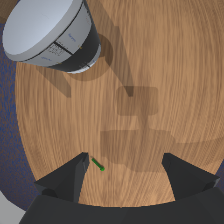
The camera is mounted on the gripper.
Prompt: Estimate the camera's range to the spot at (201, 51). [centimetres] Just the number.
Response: 13.4

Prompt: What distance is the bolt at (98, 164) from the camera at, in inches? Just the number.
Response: 7.2

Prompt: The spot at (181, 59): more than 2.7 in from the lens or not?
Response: Yes

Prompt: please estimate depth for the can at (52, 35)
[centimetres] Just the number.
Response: 4.5

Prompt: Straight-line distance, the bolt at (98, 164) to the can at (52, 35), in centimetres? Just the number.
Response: 19.4

